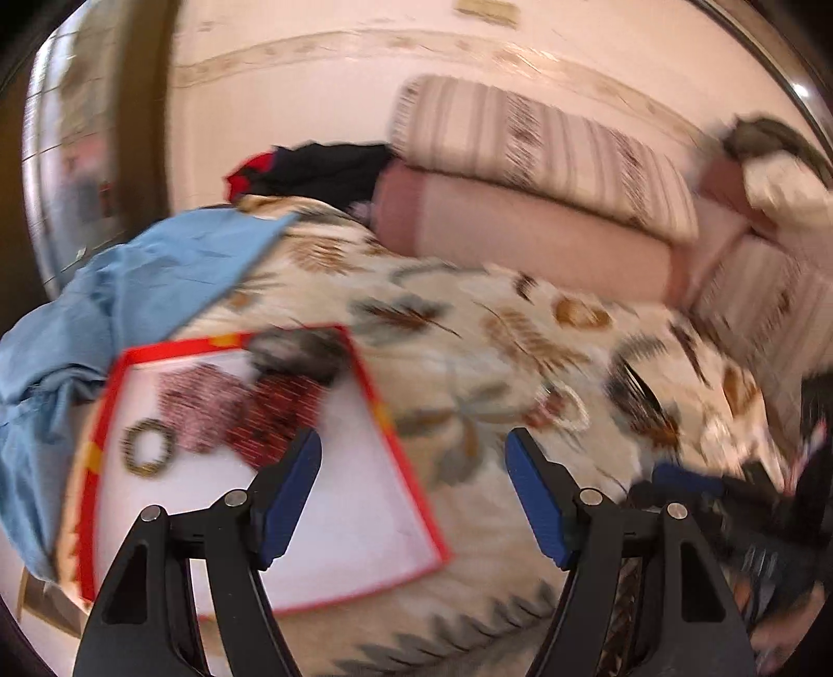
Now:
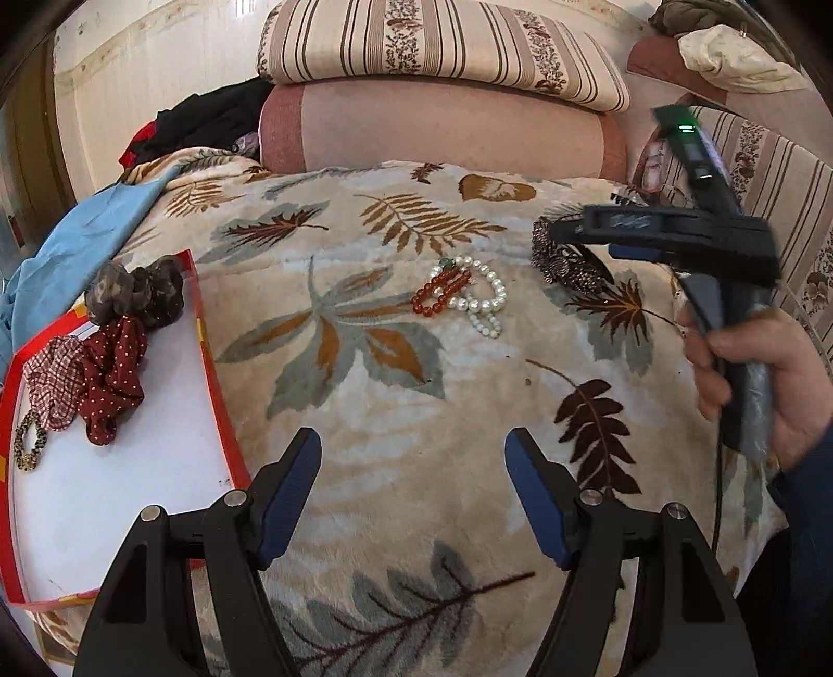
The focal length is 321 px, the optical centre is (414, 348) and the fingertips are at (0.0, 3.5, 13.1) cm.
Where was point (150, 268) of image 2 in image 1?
[321, 337]
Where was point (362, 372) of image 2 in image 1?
[494, 464]
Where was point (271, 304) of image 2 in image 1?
[421, 397]
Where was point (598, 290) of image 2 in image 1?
[650, 420]
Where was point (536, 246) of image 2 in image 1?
[612, 380]
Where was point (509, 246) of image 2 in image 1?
[591, 376]
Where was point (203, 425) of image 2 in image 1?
[385, 490]
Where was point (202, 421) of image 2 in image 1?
[383, 487]
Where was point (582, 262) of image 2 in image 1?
[641, 396]
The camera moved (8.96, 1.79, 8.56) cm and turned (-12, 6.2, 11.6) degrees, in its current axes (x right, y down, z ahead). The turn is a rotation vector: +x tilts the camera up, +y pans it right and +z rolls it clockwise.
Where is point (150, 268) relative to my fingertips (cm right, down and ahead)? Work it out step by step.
Same point in image 1: (321, 337)
Lens distortion: too large to triangulate
Depth ≈ 19.6 cm
Right of the camera ≈ -22.3 cm
Down from the camera ≈ -6.7 cm
Offset = (right, down, depth) − fingertips = (-22.3, -6.7, 19.6) − (0.0, 3.5, 13.1) = (-22.3, -10.2, 6.5) cm
Would the fingertips close on that exact spot? no
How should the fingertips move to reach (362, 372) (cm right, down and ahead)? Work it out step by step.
Same point in image 1: (494, 464)
Lens distortion: too large to triangulate
Depth ≈ 20.0 cm
Right of the camera = (x − centre x) × depth / focal length = (362 − 414) × 20.0 / 321 = -3.2 cm
Down from the camera = (y − centre y) × depth / focal length = (372 − 348) × 20.0 / 321 = 1.5 cm
Offset = (right, down, depth) − fingertips = (-3.2, 1.5, 20.0) − (0.0, 3.5, 13.1) = (-3.2, -2.0, 6.9) cm
Would the fingertips close on that exact spot? no
